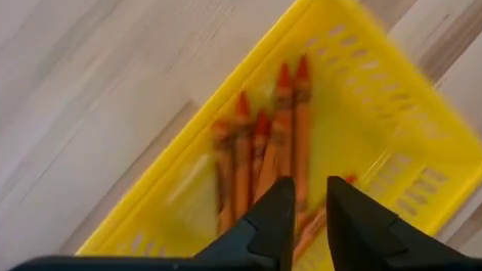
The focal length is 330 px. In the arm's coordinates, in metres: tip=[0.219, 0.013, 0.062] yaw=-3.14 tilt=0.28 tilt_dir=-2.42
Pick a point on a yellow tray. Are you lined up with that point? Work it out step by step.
Yellow tray: at (402, 124)
Going straight down, the gripper lands at: (273, 150)
Error right in the image ~ 0.063 m
Error up in the image ~ 0.015 m
Image right, in the arm's axes = (cos(yaw), sin(yaw)) = (cos(-3.14), sin(-3.14)) = (-1.000, -0.002)
Image up, in the arm's axes = (-sin(yaw), cos(yaw)) = (0.002, -1.000)
Move = error right * image right + error up * image up = 0.063 * (-1.000, -0.002) + 0.015 * (0.002, -1.000) = (-0.063, -0.015) m
New position = tip + move = (0.219, 0.013) + (-0.063, -0.015) = (0.156, -0.002) m
Length of the move = sqrt((-0.063)**2 + (-0.015)**2) = 0.065 m
Lined up (within 0.02 m)? 0.065 >= 0.02, so no
